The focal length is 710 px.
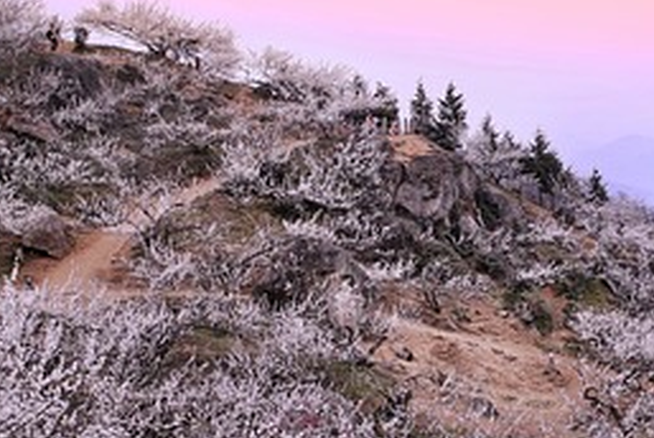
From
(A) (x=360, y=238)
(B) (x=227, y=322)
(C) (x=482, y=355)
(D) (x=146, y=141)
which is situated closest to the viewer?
(B) (x=227, y=322)

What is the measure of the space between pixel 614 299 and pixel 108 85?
2879 cm

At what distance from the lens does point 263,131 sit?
39144 mm

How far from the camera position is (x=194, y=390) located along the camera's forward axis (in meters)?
14.1

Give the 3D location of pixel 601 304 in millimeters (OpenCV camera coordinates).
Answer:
(13186, 4056, 32276)

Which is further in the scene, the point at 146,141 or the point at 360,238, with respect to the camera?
the point at 146,141

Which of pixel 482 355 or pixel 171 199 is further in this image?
pixel 171 199

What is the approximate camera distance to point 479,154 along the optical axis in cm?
4848

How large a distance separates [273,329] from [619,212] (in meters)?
39.1

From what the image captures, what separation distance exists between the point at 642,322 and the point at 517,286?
7095 mm

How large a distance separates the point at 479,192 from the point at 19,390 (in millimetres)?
32916

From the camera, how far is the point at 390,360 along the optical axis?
21.8 metres

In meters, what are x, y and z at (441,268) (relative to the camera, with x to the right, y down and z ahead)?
(5.17, 2.23, 31.44)

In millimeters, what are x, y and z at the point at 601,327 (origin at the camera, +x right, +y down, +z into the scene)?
(11009, 4315, 26881)

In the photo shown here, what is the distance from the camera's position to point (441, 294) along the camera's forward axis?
1179 inches

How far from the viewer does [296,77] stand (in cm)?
4875

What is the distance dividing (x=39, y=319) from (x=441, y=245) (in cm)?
2158

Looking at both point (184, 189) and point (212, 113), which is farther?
point (212, 113)

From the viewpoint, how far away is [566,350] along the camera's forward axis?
89.5ft

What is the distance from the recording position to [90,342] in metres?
11.4

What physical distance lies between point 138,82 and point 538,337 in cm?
2779

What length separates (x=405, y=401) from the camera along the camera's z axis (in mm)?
17762

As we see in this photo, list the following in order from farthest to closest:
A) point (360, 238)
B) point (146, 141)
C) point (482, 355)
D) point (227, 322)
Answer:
point (146, 141), point (360, 238), point (482, 355), point (227, 322)
